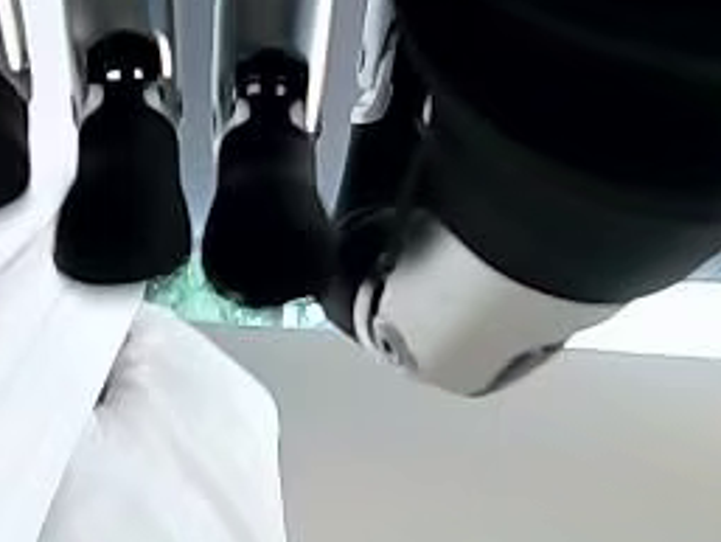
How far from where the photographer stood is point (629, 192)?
7.7 cm

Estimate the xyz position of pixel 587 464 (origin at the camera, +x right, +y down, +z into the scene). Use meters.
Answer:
(0.269, 0.236, 1.167)

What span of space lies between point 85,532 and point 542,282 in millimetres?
636

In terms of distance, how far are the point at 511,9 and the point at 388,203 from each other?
62 mm

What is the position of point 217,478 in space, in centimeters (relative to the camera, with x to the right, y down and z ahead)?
(-14.9, 21.5, 90.7)

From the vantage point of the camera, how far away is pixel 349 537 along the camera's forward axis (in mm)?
1002

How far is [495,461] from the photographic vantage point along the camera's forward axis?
1151mm

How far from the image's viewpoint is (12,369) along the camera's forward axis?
581mm

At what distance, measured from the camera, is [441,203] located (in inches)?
3.94

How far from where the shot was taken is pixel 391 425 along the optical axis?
1195mm

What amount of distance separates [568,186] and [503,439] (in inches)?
45.20

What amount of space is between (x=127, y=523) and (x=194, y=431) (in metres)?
0.237

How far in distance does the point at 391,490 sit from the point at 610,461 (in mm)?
285

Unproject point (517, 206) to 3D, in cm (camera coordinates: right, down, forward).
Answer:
(1.4, -0.6, 8.8)

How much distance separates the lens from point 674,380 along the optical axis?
136.5cm

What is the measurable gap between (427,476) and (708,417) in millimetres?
416

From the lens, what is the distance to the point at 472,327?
0.113 m

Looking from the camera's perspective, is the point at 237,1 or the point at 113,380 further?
the point at 113,380

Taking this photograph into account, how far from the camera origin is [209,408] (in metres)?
1.003
